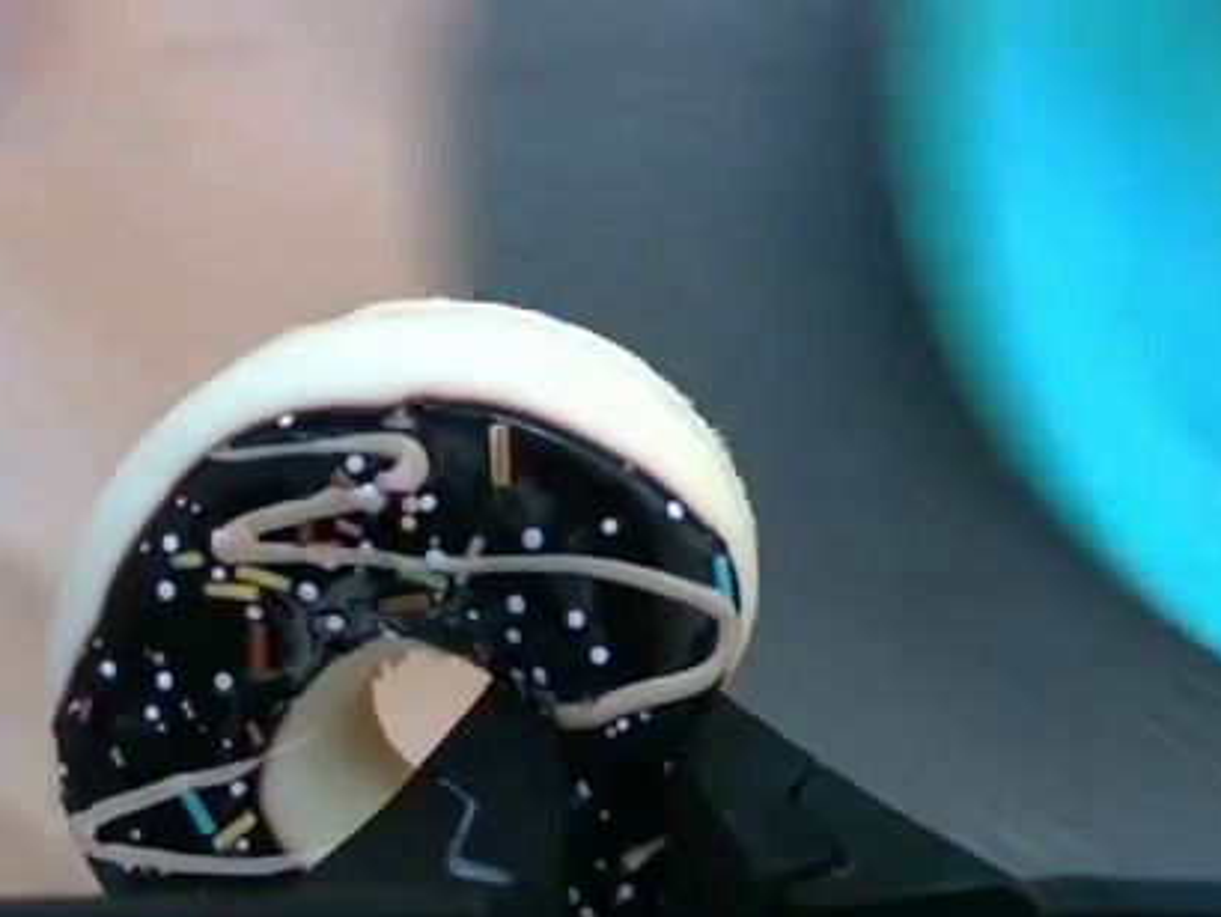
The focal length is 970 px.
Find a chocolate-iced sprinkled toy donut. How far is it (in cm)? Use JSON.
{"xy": [439, 480], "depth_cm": 8.3}
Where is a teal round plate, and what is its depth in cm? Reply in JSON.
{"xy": [1186, 162], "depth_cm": 14.5}
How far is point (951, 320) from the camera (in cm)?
15.7
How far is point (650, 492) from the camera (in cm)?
8.2
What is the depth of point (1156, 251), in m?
0.147
